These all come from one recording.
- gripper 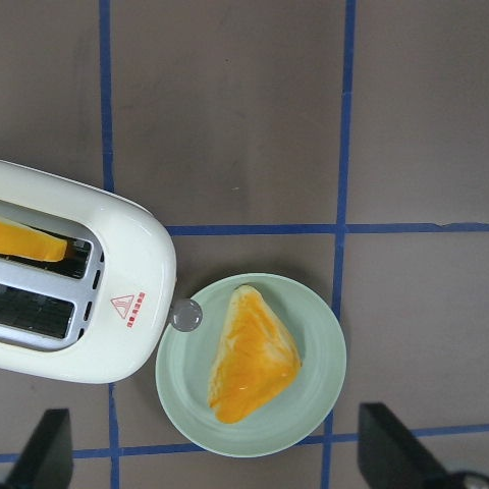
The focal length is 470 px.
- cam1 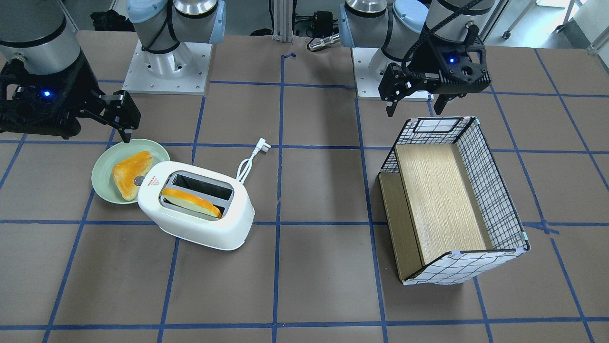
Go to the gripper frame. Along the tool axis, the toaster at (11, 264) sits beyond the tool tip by 151 mm.
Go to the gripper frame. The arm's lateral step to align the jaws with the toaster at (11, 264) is 120 mm to the left.
